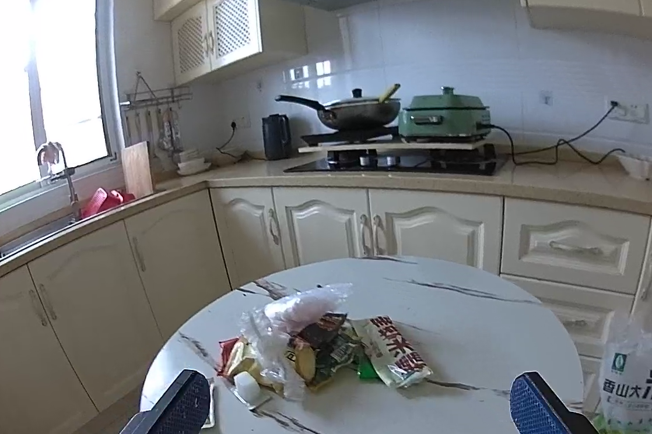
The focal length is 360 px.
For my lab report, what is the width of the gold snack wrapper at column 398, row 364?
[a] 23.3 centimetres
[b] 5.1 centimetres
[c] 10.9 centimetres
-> [b] 5.1 centimetres
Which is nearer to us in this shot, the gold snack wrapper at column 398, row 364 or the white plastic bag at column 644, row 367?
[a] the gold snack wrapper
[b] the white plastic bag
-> [a] the gold snack wrapper
